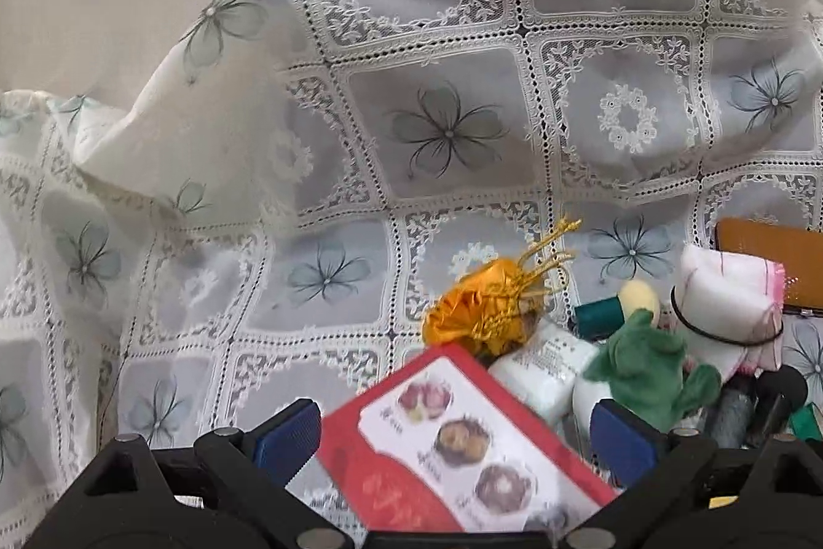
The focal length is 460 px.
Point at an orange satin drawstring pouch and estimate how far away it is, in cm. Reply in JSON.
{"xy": [482, 315], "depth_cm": 23.9}
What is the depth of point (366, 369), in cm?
29.1
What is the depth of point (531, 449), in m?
0.192
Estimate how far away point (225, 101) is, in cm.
24.9
